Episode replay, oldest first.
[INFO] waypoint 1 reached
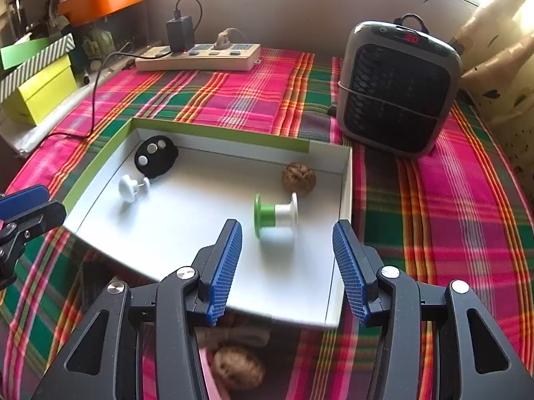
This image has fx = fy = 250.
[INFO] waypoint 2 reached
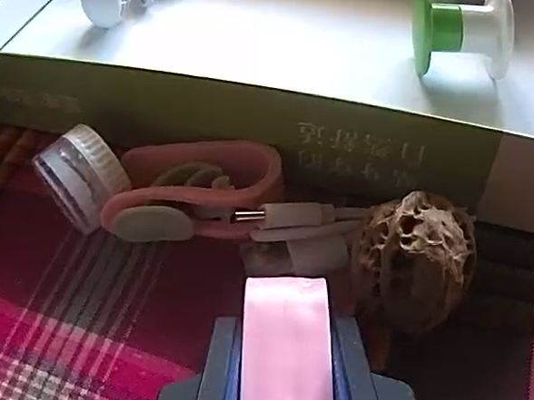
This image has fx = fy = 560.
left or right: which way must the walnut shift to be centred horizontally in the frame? left
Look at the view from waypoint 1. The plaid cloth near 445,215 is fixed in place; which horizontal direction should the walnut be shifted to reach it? right
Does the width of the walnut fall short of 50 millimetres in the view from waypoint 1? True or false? true
